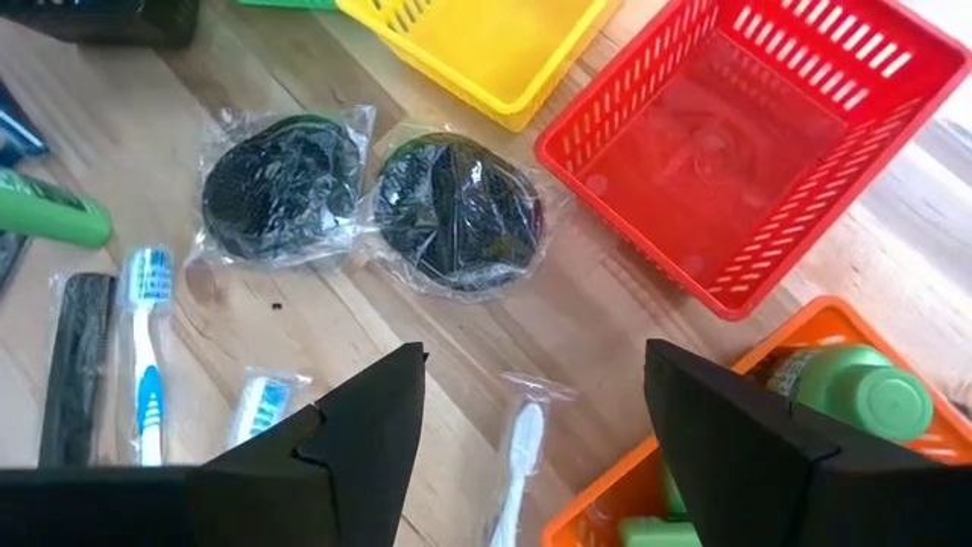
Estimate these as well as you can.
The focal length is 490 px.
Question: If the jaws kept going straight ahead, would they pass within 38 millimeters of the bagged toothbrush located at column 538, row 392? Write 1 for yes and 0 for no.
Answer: 0

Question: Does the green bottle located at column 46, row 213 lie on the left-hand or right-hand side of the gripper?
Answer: left

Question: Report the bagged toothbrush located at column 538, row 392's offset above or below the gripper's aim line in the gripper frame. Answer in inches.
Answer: down by 3.5 inches

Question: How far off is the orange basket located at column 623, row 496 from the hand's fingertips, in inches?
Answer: 6.3 inches

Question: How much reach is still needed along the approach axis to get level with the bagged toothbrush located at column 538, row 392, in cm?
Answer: 11.9 centimeters

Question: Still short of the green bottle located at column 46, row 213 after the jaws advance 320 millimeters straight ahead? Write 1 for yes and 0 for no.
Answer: 0

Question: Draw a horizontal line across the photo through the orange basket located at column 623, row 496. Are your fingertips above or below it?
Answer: above

